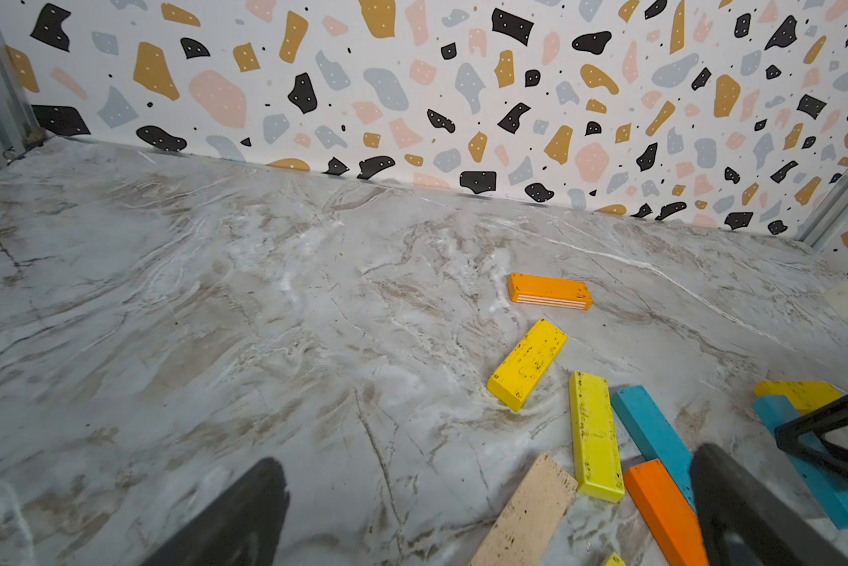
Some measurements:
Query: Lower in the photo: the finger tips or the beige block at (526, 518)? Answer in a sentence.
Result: The beige block at (526, 518) is lower in the photo.
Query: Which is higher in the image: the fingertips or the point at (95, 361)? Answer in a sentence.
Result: The point at (95, 361) is higher in the image.
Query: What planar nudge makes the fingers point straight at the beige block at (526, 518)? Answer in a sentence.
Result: Aligning the claw with the beige block at (526, 518) in the gripper's own frame takes 3.1 centimeters right and 14.7 centimeters down.
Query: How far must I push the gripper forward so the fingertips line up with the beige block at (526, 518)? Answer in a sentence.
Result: Measured along the approach axis, the fingertips are short of the beige block at (526, 518) by 7.7 centimeters.
